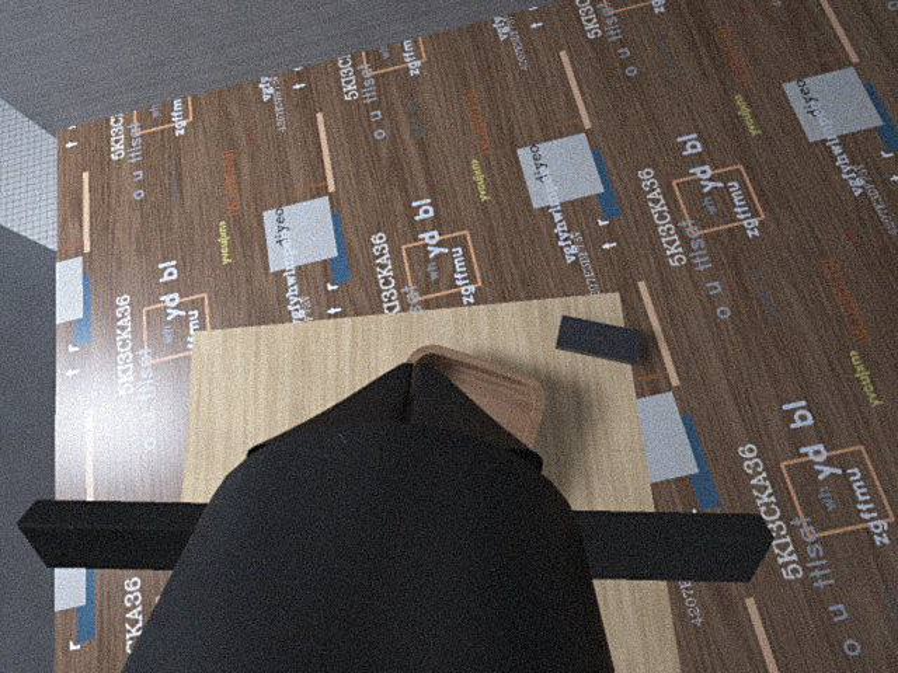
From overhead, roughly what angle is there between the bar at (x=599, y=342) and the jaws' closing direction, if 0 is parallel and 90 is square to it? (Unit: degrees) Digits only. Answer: 13
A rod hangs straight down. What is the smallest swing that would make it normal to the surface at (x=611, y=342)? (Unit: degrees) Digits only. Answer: 0
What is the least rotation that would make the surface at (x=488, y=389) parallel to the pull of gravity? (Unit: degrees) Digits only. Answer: 90
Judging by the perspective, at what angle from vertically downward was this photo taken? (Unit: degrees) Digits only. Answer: 16
